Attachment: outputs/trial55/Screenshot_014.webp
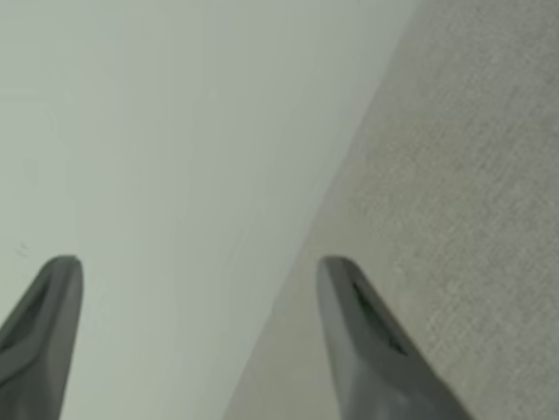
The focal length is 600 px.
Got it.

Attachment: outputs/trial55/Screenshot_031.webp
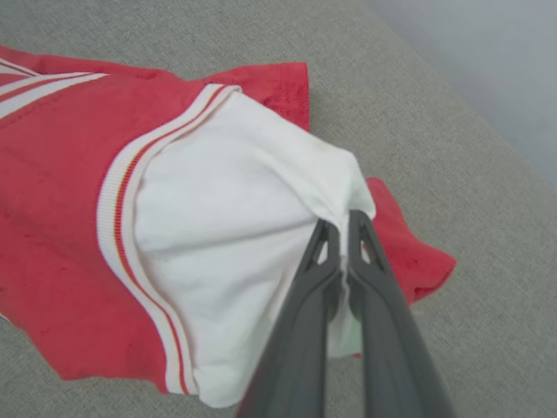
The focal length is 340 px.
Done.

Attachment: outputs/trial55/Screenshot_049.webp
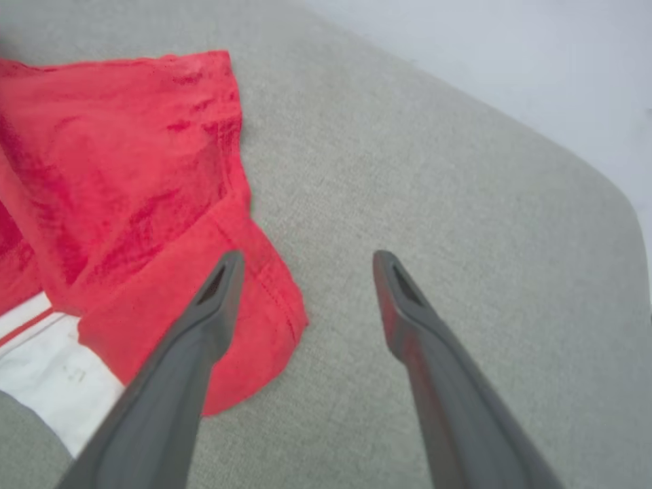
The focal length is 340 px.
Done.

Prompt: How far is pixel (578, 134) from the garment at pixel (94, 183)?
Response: ~0.663 m.

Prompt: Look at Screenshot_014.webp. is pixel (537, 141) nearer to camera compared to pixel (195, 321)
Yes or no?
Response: Yes.

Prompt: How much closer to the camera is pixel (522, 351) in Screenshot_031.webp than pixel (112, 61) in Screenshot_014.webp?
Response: 0.387 m.

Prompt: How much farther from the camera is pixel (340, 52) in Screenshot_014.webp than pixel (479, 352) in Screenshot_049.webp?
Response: 0.380 m.

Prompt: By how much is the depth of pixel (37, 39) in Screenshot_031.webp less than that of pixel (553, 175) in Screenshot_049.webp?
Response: 0.122 m.

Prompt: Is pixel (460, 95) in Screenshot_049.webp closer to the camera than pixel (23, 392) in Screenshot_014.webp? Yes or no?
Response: No.

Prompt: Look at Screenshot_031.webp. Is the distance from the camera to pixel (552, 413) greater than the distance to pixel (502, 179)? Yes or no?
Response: No.

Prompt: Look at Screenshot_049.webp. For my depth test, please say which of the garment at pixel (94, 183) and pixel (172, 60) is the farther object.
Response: Pixel (172, 60).

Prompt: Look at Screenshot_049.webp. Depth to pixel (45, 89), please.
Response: ~0.224 m.

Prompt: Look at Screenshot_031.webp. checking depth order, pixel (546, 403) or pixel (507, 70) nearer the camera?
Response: Pixel (546, 403).

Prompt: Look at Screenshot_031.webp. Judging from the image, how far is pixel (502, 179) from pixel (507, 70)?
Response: ~0.217 m.

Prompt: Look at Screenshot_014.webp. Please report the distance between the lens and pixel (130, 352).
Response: ~0.793 m.

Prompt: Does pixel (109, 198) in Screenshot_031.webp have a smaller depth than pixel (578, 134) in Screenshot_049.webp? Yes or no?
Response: Yes.

